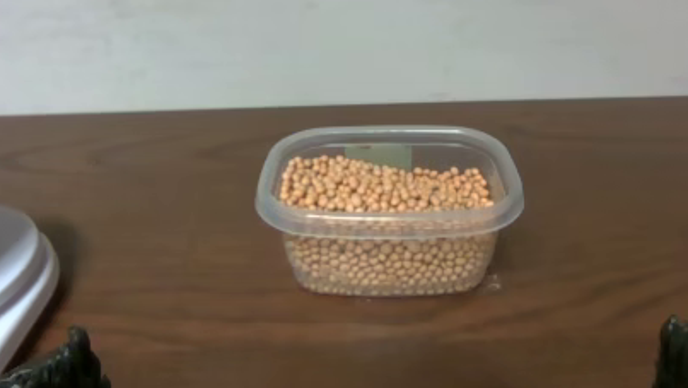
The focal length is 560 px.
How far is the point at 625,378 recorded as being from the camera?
0.946 feet

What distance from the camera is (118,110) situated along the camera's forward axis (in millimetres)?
618

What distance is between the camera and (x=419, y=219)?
11.89 inches

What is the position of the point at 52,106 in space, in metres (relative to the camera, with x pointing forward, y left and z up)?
(0.615, 0.317, 0.095)

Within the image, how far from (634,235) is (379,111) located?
0.294 metres

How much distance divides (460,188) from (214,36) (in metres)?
0.341

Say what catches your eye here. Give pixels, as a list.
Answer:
- clear plastic tub (388, 211)

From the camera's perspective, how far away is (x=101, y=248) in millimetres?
414

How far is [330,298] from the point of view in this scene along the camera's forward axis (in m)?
0.354

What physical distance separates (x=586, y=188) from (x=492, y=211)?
0.621 ft

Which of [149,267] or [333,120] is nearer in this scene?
[149,267]

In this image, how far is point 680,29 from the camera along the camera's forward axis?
0.578 meters

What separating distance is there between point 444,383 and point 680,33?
0.505m

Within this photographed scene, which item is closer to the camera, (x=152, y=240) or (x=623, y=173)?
(x=152, y=240)

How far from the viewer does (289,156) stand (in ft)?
1.242

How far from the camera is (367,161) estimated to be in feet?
1.293

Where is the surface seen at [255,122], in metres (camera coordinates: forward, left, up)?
(0.590, 0.093, 0.076)

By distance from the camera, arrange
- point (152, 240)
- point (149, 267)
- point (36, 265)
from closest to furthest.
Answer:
point (36, 265), point (149, 267), point (152, 240)
